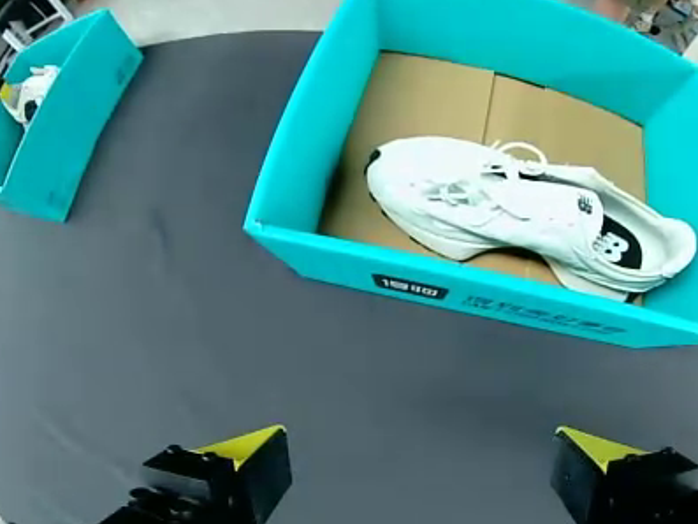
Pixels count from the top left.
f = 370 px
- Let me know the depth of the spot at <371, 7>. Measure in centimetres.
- 33.0 cm.
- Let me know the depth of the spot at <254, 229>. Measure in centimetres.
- 22.9 cm.
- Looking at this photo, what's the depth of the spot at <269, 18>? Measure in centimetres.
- 43.8 cm.
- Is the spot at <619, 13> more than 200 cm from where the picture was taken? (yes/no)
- No.
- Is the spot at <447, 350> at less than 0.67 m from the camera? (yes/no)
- Yes.
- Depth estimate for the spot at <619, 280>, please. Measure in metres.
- 0.242 m.
